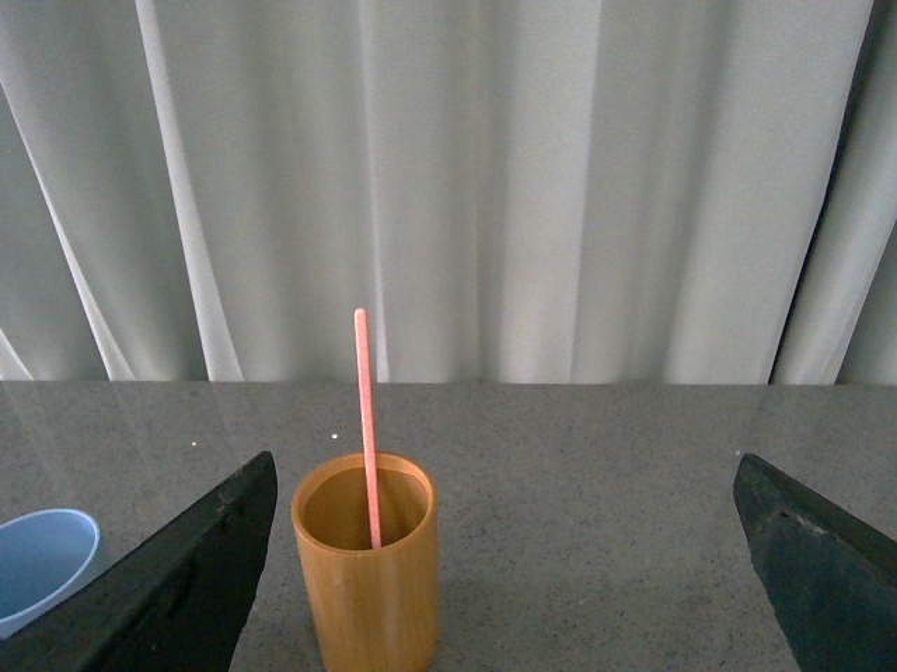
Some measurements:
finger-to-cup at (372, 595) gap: 23 centimeters.
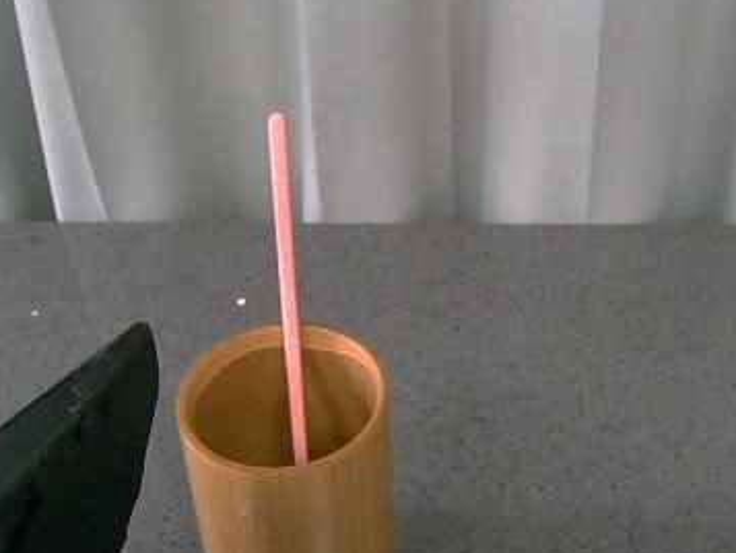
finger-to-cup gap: 23 centimeters.
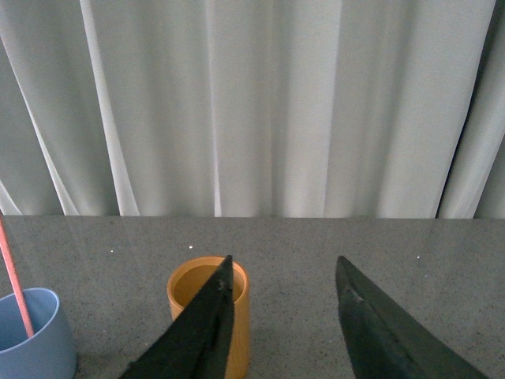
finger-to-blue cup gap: 32 centimeters.
